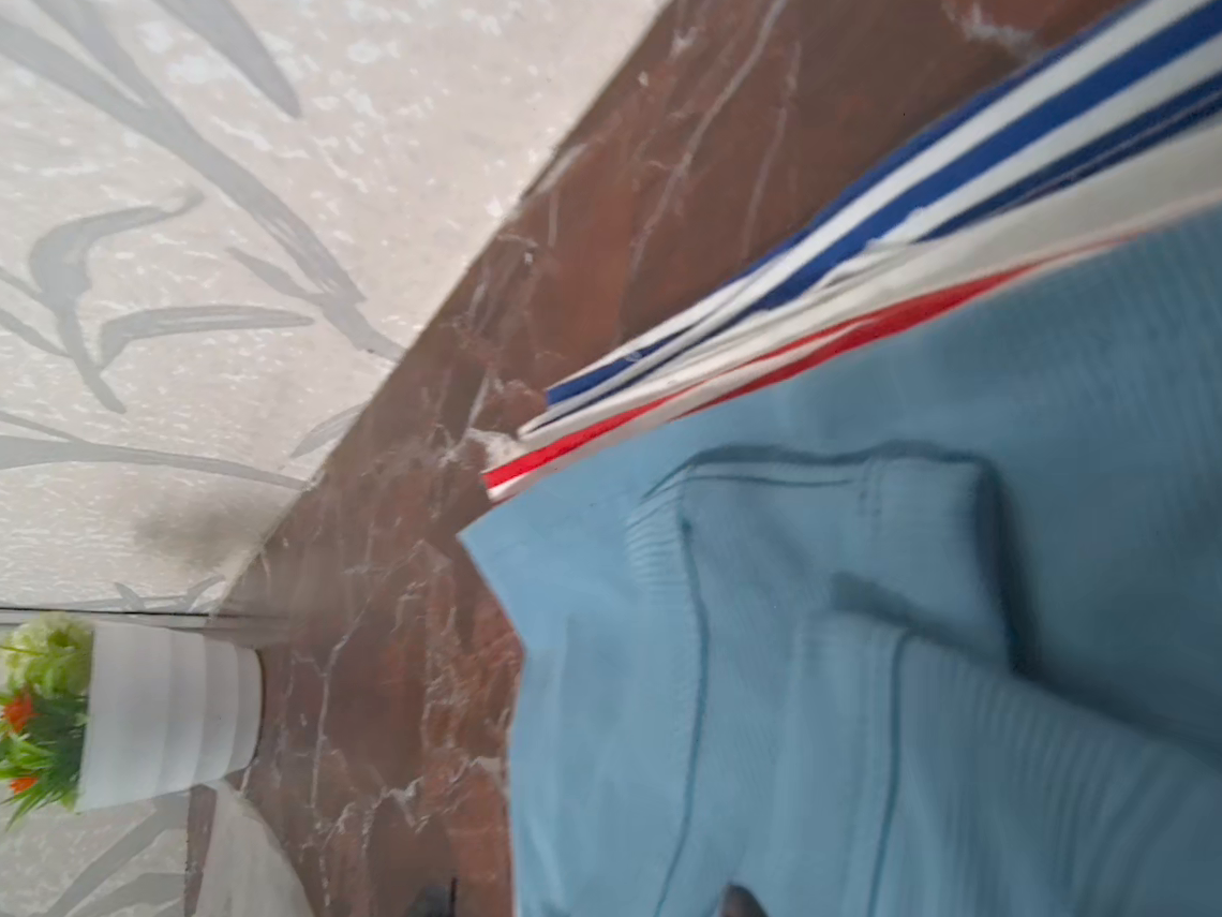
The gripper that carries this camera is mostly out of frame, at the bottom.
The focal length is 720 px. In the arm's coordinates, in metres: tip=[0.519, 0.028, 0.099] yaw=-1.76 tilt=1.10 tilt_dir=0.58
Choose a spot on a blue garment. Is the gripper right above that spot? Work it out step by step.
Blue garment: at (1093, 639)
Spot straight below the gripper: (813, 865)
Gap right in the picture ≈ 0.046 m
Gap up in the picture ≈ 0.033 m
Picture right, in the arm's axes = (cos(yaw), sin(yaw)) = (cos(-1.76), sin(-1.76)) = (-0.188, -0.982)
Picture up, in the arm's axes = (-sin(yaw), cos(yaw)) = (0.982, -0.188)
Move = gap right * picture right + gap up * picture up = 0.046 * (-0.188, -0.982) + 0.033 * (0.982, -0.188) = (0.024, -0.051) m
Target = tip + move = (0.519, 0.028) + (0.024, -0.051) = (0.543, -0.023) m
Length of the move = sqrt(0.024^2 + (-0.051)^2) = 0.056 m
Lined up (within 0.02 m)? 0.056 >= 0.02, so no
